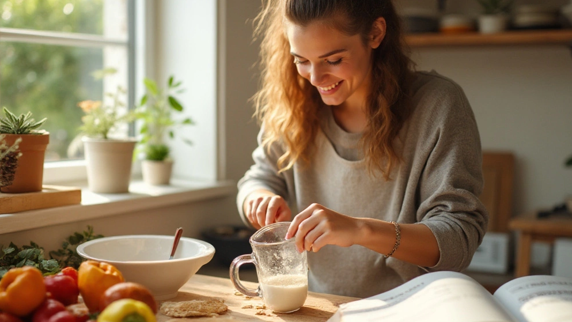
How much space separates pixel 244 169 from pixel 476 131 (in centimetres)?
114

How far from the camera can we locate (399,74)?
1481mm

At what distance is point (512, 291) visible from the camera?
101cm

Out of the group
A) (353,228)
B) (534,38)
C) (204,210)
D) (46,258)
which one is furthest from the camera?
(534,38)

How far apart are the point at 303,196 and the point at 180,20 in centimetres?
98

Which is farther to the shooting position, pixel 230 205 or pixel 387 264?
pixel 230 205

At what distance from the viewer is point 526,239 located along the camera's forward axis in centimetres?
245

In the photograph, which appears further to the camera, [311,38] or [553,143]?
[553,143]

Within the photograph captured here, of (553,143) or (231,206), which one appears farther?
(553,143)

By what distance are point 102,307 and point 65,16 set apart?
4.87 meters

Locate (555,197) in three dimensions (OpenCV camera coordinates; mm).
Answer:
(1287, 177, 2813)

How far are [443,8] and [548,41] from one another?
60cm

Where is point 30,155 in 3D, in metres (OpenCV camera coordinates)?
(-0.59, -0.01, 1.35)

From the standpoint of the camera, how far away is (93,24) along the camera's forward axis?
2.47 metres

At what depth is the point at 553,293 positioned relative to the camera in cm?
95

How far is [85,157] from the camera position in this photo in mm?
1808

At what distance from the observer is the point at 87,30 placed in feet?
7.89

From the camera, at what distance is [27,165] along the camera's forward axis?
4.47 feet

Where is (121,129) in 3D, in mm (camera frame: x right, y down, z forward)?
(-611, -115, 2179)

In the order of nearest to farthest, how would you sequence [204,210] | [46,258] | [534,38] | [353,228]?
[353,228] < [46,258] < [204,210] < [534,38]

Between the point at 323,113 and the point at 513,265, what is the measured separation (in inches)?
65.5

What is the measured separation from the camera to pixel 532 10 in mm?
2544

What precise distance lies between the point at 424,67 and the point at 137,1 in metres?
1.50
